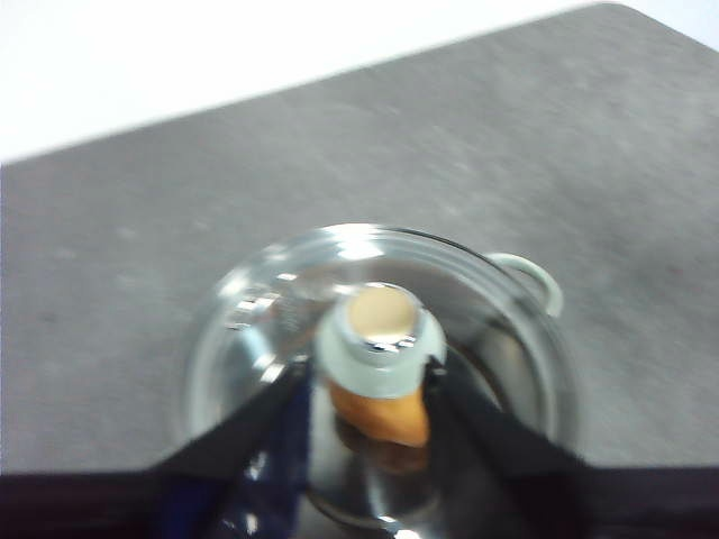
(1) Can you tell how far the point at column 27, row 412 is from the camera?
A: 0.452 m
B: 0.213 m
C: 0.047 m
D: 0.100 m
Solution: A: 0.452 m
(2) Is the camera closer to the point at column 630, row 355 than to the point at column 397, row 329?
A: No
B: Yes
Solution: A: No
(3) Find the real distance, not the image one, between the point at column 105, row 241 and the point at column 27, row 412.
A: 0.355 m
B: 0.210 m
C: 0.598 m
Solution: B: 0.210 m
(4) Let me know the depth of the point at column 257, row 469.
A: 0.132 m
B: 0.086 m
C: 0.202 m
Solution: B: 0.086 m
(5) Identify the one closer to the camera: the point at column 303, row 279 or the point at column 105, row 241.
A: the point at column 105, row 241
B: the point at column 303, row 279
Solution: B: the point at column 303, row 279
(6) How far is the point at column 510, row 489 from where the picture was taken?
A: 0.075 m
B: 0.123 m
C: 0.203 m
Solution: A: 0.075 m
